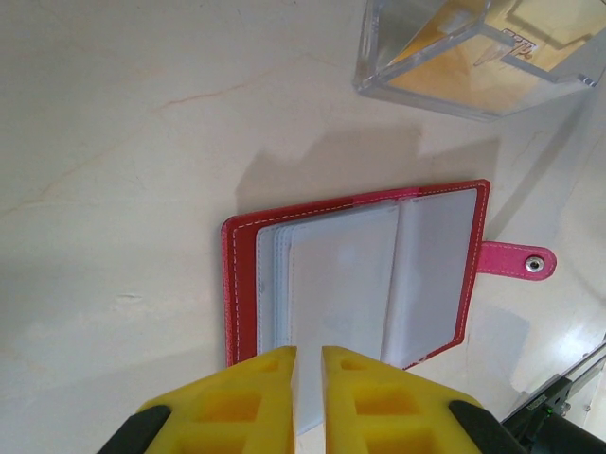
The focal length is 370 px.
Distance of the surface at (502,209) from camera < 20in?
yep
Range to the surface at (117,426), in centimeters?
11.9cm, roughly.
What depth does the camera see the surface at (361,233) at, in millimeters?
I'd say 147mm.
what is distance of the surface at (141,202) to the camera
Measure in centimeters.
It's 10.6cm away.
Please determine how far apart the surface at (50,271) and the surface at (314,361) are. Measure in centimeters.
Around 9.9cm, point to point.
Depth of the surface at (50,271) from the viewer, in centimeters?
The depth is 9.6cm.
